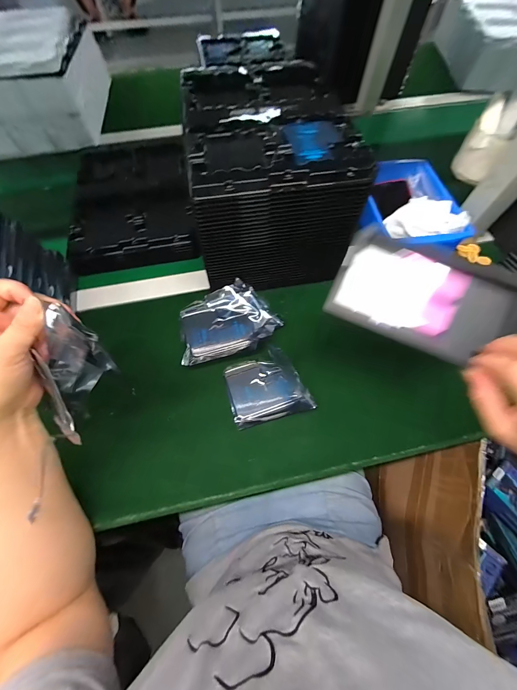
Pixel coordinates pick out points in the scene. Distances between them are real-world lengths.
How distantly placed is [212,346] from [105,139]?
2.116 feet

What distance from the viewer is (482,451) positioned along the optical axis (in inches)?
15.66

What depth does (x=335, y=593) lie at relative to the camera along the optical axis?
24.1 centimetres

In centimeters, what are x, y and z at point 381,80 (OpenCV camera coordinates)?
(28.8, -61.9, 62.1)

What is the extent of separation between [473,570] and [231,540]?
1.185ft

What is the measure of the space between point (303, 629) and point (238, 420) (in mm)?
196

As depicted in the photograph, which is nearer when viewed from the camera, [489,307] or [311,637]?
[311,637]

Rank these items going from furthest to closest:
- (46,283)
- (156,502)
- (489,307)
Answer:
(46,283) → (156,502) → (489,307)

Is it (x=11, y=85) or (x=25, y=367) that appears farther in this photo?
(x=11, y=85)

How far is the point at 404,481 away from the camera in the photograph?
545 millimetres

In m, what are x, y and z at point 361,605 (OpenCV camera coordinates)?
(0.087, 0.220, 0.225)

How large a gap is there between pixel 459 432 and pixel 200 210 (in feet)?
1.39

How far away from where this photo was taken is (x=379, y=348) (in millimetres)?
397

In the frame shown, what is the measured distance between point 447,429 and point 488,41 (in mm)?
956

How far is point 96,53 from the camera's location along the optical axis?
26.13 inches

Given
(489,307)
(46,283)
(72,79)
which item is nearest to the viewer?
(489,307)

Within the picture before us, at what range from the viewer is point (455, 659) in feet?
0.58

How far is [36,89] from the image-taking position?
19.37 inches

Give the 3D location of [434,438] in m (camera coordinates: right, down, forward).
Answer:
(0.237, 0.125, 0.356)

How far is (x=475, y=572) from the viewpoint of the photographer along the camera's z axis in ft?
1.12

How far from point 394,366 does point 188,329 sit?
0.30 m

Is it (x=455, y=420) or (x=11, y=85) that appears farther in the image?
(x=11, y=85)

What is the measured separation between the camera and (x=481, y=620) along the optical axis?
32.5cm
